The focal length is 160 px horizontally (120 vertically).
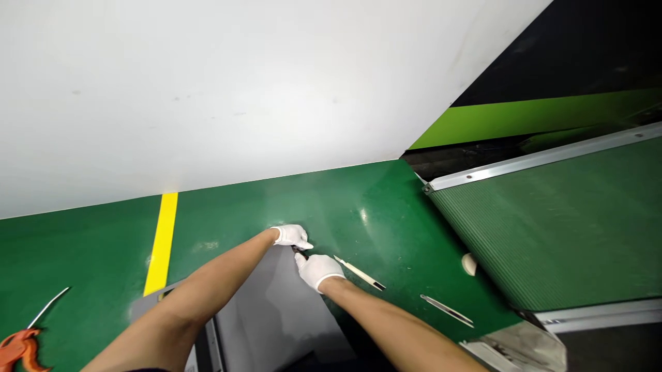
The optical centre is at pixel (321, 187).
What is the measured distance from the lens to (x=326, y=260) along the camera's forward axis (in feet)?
1.311

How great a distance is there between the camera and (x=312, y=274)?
37.3 cm

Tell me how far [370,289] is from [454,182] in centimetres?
49.4

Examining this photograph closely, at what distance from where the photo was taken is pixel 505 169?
50.8 centimetres

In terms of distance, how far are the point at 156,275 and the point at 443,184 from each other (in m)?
0.935

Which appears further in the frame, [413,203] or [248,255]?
[413,203]

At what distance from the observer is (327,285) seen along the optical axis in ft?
1.108

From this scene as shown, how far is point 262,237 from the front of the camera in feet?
1.238

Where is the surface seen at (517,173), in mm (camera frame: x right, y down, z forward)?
(600, -56, 503)

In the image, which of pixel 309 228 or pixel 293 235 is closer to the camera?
pixel 293 235

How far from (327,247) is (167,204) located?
59.2cm

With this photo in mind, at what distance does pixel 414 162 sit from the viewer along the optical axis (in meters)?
1.640

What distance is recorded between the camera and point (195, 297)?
8.58 inches

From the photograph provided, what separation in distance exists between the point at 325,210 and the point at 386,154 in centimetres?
39.2

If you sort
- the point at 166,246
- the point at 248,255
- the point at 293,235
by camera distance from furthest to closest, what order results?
the point at 166,246
the point at 293,235
the point at 248,255

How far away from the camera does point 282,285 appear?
1.346ft

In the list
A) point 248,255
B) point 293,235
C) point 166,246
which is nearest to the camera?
point 248,255

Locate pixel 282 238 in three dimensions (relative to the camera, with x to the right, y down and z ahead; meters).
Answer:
(-0.099, 0.176, 0.420)

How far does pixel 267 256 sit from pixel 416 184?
0.654 metres

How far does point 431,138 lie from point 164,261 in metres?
1.343

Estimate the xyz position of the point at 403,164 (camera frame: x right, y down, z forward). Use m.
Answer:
(0.366, -0.133, 0.727)

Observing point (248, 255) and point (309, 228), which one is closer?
point (248, 255)

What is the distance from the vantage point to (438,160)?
177.4cm
